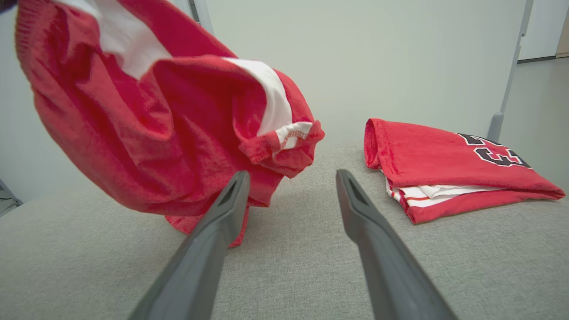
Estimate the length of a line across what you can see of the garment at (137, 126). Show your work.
Real span: about 14.6 cm
Edge pixels: (100, 187), (200, 26)
Apparent span = sqrt((200 - 100)^2 + (187 - 26)^2) = 190 px
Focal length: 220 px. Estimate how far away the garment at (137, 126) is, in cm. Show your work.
Distance from the camera = focal length * real span / apparent span = 220 * 14.6 / 190 = 16.9 cm
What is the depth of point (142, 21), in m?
0.155
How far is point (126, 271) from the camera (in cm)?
25.5
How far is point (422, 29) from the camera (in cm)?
64.4
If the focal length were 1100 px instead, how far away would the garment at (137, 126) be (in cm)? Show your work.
Distance from the camera = focal length * real span / apparent span = 1100 * 14.6 / 190 = 84.5 cm
